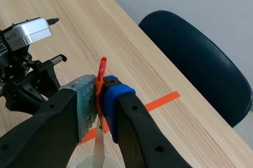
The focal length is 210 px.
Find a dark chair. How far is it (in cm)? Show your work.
Pixel: (201, 69)
Endpoints: (155, 11), (248, 111)
Size in the image = √((248 − 155)² + (111 − 11)²) = 137 px
Actual size ≈ 40.5 cm
Distance from the camera = focal length × actual size / size in the image = 210 × 40.5 / 137 = 62.1 cm
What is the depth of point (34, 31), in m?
0.236
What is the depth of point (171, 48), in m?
0.659
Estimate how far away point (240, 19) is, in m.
0.983
